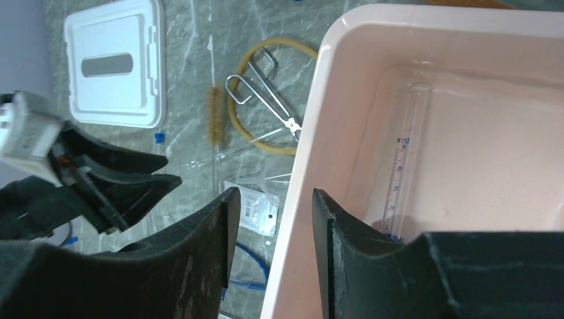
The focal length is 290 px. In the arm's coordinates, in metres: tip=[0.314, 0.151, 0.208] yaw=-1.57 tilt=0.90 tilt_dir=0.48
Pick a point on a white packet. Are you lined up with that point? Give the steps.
White packet: at (259, 209)
Where the gripper would land, going straight down: (370, 160)
Error right in the picture ≈ -0.152 m
Error up in the picture ≈ -0.078 m
Picture right, in the arm's axes = (cos(yaw), sin(yaw)) = (cos(-1.57), sin(-1.57)) = (0.001, -1.000)
Picture up, in the arm's axes = (-sin(yaw), cos(yaw)) = (1.000, 0.001)
Move = error right × picture right + error up × picture up = -0.152 × (0.001, -1.000) + (-0.078) × (1.000, 0.001) = (-0.078, 0.152) m
Target = tip + move = (0.314, 0.151) + (-0.078, 0.152) = (0.236, 0.303) m
Distance to move = √((-0.078)² + 0.152²) = 0.171 m
Lined up (within 0.02 m)? 0.171 ≥ 0.02, so no
